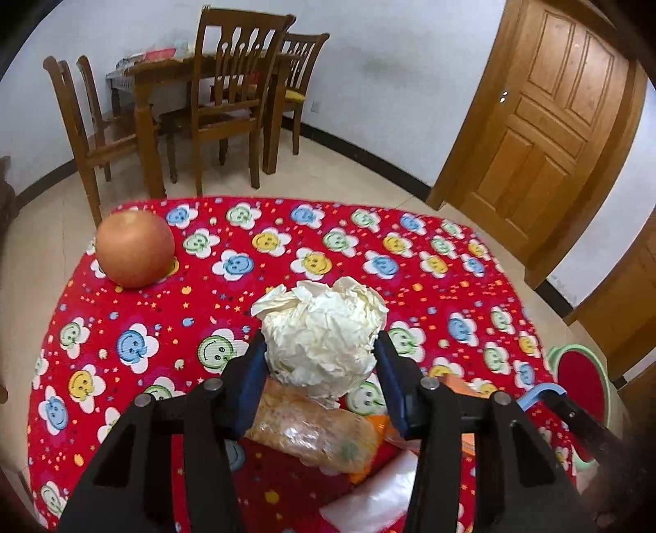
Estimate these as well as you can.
[request] Any idea how far the red smiley-flower tablecloth near (x=287, y=230) is from the spot at (x=217, y=359)? [mm]
[reply] The red smiley-flower tablecloth near (x=287, y=230) and the spot at (x=217, y=359) are 153 millimetres apart.
[request] What's the distance to the apple near (x=135, y=248) from the camera position? [mm]
[reply] From the viewpoint of this photo, the apple near (x=135, y=248) is 157 millimetres away.
[request] Tell me whether the crumpled white paper ball near (x=320, y=336) is closer to the camera than the red smiley-flower tablecloth near (x=287, y=230).
[reply] yes
[request] Is it the spot at (x=280, y=117) or the spot at (x=217, y=359) that's farther from the camera?
[reply] Between the spot at (x=280, y=117) and the spot at (x=217, y=359), the one lying at greater depth is the spot at (x=280, y=117).
[request] Where along the depth axis is the spot at (x=382, y=115), counting from the camera? [mm]
[reply] From the look of it, the spot at (x=382, y=115) is 1440 millimetres from the camera.
[request] Estimate the distance from the camera to the spot at (x=255, y=168). [mm]
[reply] The spot at (x=255, y=168) sits 1216 millimetres from the camera.
[request] What depth does the camera see the spot at (x=495, y=138) at? [mm]
[reply] The z-distance from the camera to the spot at (x=495, y=138) is 1190 millimetres.
[request] camera to the spot at (x=302, y=294) distance pls
[mm]
[reply] From where the picture was taken, the spot at (x=302, y=294) is about 104 millimetres away.
